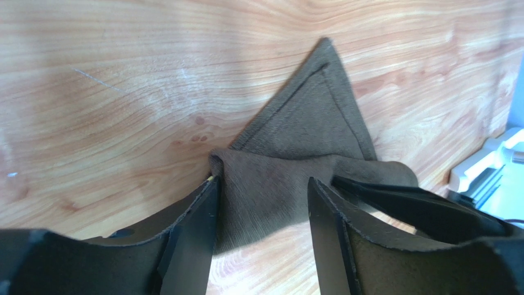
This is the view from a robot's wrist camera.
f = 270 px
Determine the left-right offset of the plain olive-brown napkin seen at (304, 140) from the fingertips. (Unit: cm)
right: 3.2
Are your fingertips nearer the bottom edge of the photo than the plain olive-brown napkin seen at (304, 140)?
Yes.
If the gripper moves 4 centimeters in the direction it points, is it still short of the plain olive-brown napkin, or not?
Yes.
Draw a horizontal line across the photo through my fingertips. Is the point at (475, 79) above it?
Yes.
